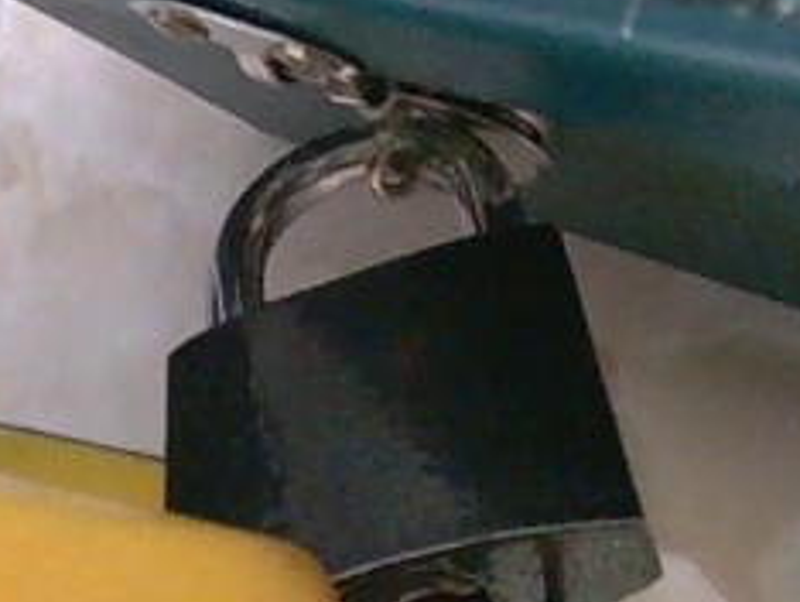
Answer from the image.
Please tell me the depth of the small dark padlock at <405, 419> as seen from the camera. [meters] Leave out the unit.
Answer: 0.087
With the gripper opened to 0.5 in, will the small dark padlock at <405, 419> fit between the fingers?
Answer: nope
